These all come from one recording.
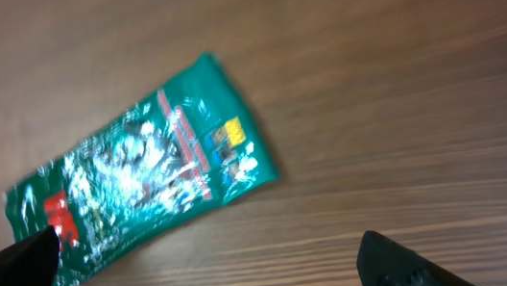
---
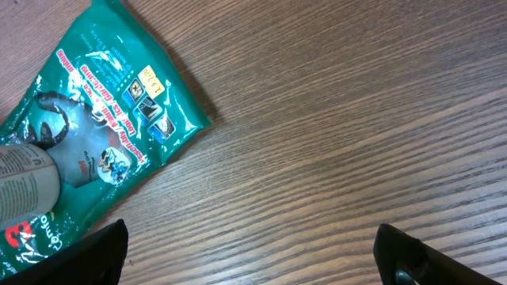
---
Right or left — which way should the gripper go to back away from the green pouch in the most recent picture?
Right
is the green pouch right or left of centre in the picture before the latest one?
Left
